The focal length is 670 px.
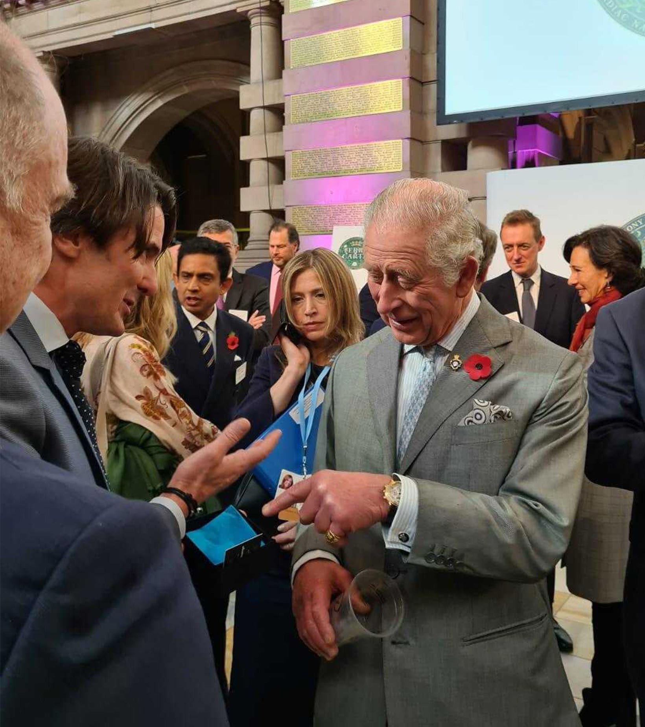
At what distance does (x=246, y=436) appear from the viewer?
2.34m

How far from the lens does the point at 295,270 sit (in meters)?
2.58

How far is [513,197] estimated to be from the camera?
596cm

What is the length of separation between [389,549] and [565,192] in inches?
200

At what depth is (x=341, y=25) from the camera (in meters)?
7.54

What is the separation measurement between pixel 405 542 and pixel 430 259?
557 millimetres

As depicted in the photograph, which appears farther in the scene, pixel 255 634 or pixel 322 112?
pixel 322 112

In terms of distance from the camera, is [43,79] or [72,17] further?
[72,17]

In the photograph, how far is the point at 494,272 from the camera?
18.6 feet

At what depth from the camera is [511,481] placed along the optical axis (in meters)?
1.26

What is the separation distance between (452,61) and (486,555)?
22.1 ft

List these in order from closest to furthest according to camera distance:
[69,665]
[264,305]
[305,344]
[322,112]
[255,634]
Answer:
[69,665] < [255,634] < [305,344] < [264,305] < [322,112]

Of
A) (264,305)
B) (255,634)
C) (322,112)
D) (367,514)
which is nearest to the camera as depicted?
(367,514)

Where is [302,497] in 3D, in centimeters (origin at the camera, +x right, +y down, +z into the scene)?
(-4, 24, 120)

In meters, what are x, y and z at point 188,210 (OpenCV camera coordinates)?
(-3.55, -4.05, 17.67)

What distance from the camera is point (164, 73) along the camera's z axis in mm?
10312

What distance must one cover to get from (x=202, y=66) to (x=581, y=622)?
30.6 feet

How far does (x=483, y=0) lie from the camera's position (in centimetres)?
664

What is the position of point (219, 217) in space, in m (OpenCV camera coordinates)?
(-2.73, -3.86, 17.66)

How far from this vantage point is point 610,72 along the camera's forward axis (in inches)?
241

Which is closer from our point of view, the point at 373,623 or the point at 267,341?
the point at 373,623

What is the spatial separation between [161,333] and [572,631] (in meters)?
2.39

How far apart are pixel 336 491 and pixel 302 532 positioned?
35 cm
